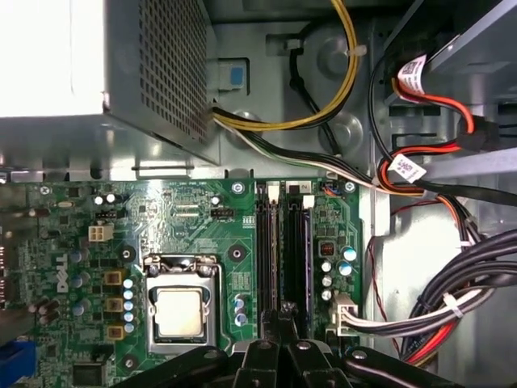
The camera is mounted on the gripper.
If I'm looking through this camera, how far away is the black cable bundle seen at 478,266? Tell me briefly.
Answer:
It's about 15 centimetres away.
